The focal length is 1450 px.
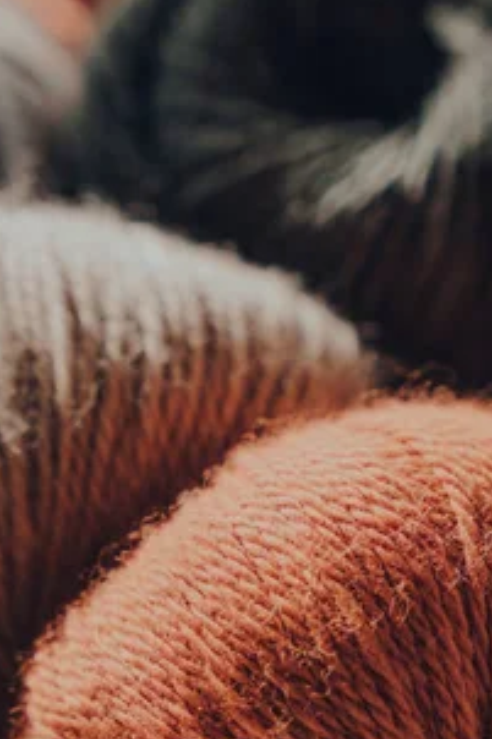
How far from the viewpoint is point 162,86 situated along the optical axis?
35 centimetres

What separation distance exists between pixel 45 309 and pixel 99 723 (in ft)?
0.29

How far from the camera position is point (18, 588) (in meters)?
0.27

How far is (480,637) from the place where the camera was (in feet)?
0.73

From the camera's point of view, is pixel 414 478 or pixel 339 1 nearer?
pixel 414 478

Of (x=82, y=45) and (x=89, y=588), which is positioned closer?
(x=89, y=588)

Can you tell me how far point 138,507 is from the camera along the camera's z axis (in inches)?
10.6

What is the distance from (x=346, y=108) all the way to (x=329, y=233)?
0.05m

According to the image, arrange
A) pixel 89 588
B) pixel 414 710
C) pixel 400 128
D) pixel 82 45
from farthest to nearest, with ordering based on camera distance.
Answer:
pixel 82 45 → pixel 400 128 → pixel 89 588 → pixel 414 710

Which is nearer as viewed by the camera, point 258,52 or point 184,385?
point 184,385

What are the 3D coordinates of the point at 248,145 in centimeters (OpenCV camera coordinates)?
(0, -5, 33)

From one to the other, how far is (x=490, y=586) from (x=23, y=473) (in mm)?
91

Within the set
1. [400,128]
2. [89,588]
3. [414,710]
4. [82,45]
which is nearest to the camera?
[414,710]

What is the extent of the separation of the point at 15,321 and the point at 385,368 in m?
0.08

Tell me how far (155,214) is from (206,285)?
60 mm

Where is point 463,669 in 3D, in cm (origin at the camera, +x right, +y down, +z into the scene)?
(3, 5, 22)

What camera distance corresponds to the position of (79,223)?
306 millimetres

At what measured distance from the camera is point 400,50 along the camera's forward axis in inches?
14.1

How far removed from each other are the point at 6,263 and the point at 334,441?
0.08 metres

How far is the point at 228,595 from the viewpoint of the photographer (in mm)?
224

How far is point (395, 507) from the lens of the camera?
0.74 feet

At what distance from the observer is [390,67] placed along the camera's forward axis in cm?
36

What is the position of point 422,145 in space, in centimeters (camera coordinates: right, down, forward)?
(4, -5, 32)
